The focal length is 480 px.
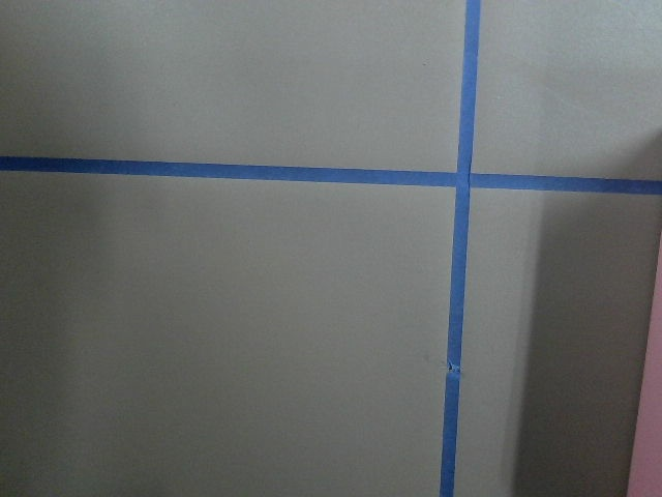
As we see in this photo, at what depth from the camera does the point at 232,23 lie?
33.7cm

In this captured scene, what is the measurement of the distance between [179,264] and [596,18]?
33.7cm

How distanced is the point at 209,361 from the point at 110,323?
7.8 centimetres

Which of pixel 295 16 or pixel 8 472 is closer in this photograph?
pixel 295 16

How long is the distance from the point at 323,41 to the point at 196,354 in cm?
24.1

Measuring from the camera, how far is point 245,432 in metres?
0.355

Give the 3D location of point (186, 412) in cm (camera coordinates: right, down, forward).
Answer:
(-10.7, 11.9, 35.5)

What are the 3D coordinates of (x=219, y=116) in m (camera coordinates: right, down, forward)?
(-0.079, -0.096, 0.341)

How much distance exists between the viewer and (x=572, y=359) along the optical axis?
13.44 inches

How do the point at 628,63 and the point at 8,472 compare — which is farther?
the point at 8,472

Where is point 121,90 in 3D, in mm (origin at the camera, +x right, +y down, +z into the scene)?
(-150, -115, 343)

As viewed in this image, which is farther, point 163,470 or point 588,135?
point 163,470

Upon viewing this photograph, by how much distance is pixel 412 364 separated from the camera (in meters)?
0.347

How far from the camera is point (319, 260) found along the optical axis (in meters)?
0.345

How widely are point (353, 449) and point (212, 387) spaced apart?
0.113m

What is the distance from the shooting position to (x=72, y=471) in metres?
0.362

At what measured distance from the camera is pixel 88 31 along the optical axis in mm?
341

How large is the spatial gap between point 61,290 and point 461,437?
0.311 m

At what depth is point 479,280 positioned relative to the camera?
0.341m

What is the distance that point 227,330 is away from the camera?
13.81 inches

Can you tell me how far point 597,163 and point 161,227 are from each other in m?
0.310
